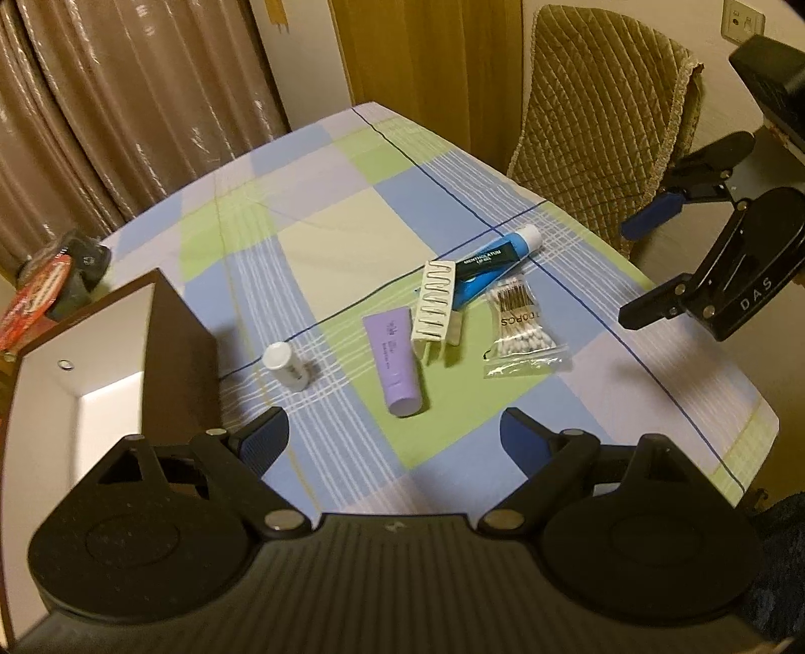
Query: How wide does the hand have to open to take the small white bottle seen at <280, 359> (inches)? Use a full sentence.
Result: To fit around the small white bottle seen at <280, 359>, the fingers should spread 1 in.
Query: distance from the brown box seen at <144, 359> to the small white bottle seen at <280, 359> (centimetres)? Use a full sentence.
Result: A straight line from the brown box seen at <144, 359> to the small white bottle seen at <280, 359> would be 11 cm long.
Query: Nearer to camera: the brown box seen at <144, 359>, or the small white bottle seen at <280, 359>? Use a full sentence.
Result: Between the brown box seen at <144, 359> and the small white bottle seen at <280, 359>, the one that comes first in depth is the brown box.
